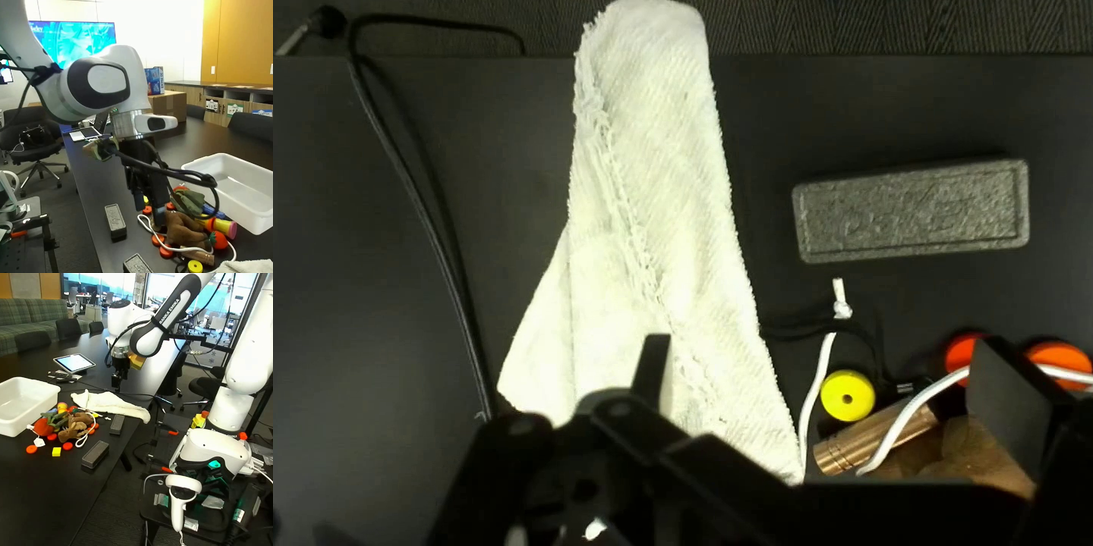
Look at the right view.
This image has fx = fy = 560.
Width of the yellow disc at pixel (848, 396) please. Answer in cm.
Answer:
3.8 centimetres
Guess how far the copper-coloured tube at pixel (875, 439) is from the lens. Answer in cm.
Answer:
37.9 centimetres
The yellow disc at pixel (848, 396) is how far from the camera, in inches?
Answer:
15.2 inches
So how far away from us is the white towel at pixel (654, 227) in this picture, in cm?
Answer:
36.9 centimetres
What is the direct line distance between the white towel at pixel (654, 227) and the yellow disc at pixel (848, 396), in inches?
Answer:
7.0 inches
